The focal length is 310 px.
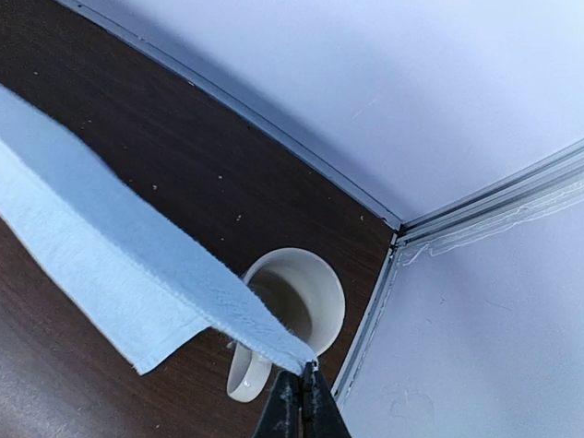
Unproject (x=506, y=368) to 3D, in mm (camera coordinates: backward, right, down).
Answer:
(-237, 215, 150)

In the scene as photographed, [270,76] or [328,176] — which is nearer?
[270,76]

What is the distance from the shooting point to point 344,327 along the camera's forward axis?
402mm

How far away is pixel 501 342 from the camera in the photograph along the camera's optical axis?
264 millimetres

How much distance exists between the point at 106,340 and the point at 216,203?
0.695ft

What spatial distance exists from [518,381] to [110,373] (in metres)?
0.417

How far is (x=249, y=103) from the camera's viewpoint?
0.449m

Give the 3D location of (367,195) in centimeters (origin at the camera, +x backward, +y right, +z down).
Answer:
(-48.5, 11.9, -3.6)

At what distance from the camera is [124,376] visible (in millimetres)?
278

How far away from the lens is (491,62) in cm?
24.4

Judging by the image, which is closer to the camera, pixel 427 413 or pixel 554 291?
pixel 554 291

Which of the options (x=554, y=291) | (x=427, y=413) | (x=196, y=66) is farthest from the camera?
(x=196, y=66)

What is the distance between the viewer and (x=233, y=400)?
317mm

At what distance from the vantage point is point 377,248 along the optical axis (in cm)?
46.3

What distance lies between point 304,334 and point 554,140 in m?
0.354

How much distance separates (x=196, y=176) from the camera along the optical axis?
38.2 cm

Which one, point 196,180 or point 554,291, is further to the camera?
point 196,180

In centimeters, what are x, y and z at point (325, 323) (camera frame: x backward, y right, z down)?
(-27.0, 3.0, 9.3)

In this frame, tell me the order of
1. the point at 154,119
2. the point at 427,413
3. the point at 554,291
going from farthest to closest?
the point at 154,119 → the point at 427,413 → the point at 554,291

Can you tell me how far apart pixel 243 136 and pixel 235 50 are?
0.401 feet

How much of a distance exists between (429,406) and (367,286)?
19.5 cm

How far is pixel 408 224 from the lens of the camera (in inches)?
19.82

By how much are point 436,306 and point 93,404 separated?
1.440ft
